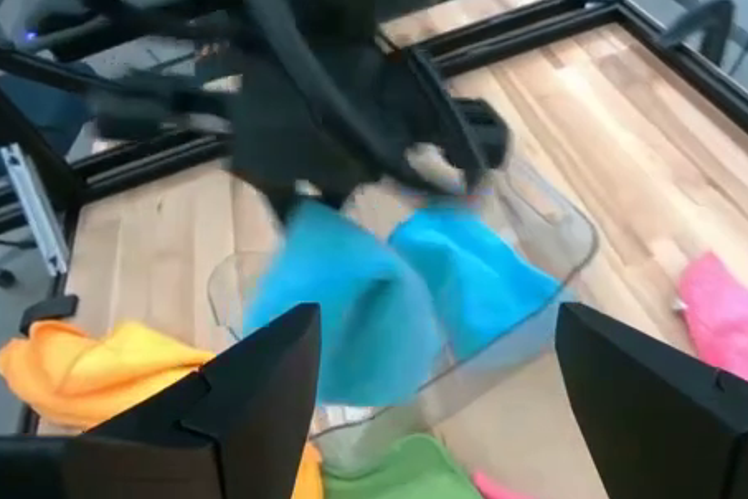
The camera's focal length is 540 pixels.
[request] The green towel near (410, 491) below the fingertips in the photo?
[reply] Yes.
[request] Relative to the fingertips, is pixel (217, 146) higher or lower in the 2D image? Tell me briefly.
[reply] In the 2D image, pixel (217, 146) appears higher than the fingertips.
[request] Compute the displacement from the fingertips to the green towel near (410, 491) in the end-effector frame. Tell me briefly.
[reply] That's 2mm to the left, 220mm down and 166mm forward.
